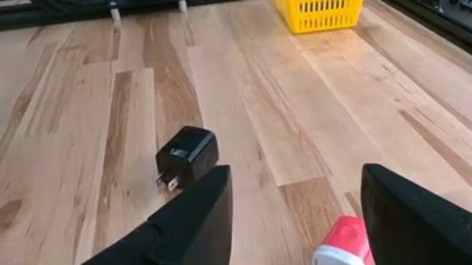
Prompt: As seen in the frame, should the black plug near (186,157) be carried up or down to reach the red-white plug near (342,260)?
Response: down

Prompt: Is the black plug near (186,157) to be moved right or left in the image to line up with the gripper, which stays still?
Response: right

Prompt: In relation to the red-white plug near (342,260), is the black plug near (186,157) right or left in the image?
Response: left

Prompt: Would a 3.9 inches advance of the gripper leave its fingertips short of the spot where they're even with the black plug near (186,157)?
Response: yes

